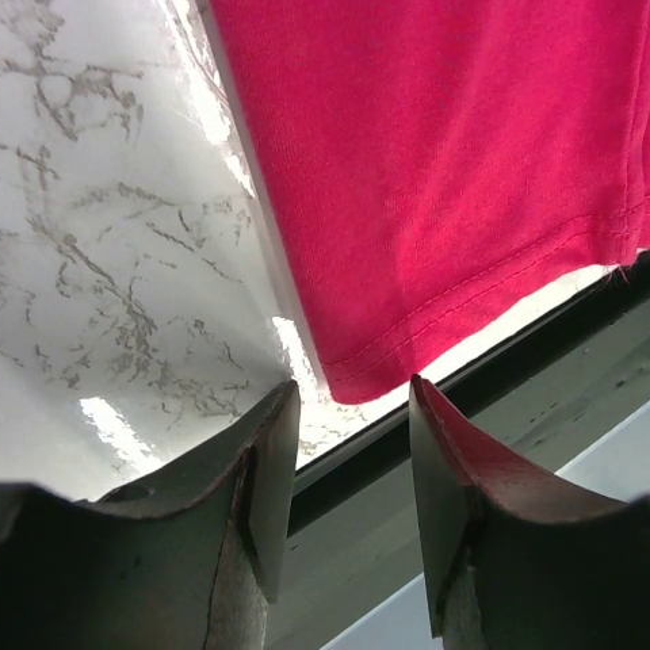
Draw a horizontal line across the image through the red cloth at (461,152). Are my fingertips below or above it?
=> below
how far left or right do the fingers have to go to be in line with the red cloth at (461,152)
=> 2.7 cm to the right
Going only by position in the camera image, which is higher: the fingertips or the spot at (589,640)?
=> the fingertips
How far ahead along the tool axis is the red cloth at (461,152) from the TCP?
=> 3.4 cm
